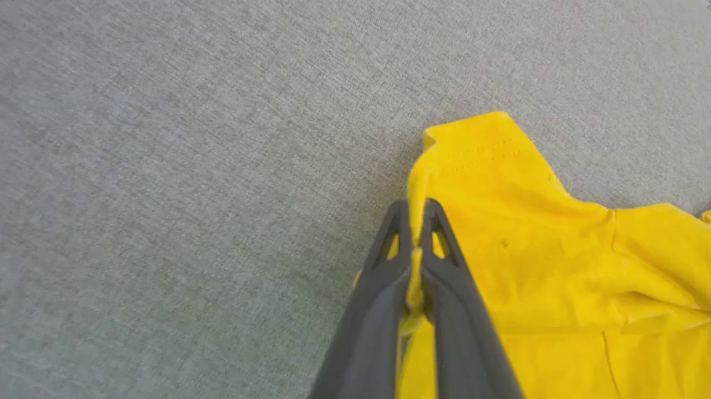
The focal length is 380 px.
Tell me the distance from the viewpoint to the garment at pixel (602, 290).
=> 152 millimeters.
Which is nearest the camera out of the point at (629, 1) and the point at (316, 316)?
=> The point at (316, 316).
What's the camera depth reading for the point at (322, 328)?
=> 136 millimeters.
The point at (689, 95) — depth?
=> 224 millimeters.
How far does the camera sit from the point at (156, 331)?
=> 126 millimeters.
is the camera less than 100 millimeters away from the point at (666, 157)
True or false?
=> False.
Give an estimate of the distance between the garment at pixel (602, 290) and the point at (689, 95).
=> 179 millimeters.
